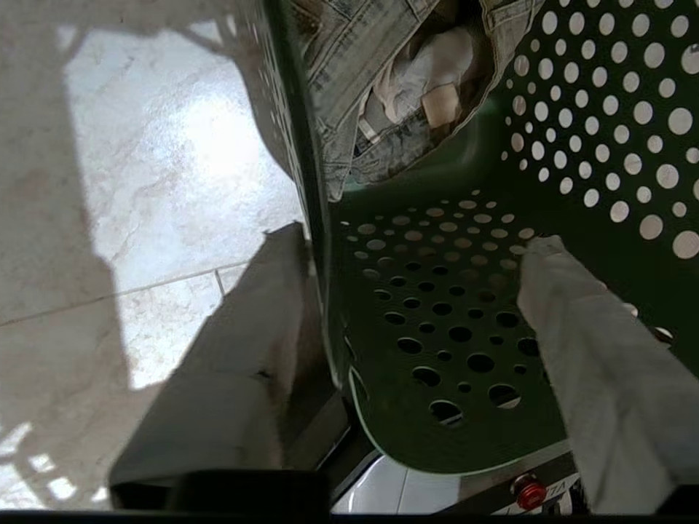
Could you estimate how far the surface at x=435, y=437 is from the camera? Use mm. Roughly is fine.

238 mm

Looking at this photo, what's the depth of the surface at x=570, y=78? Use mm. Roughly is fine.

351 mm

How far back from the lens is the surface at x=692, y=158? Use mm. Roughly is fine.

275 mm

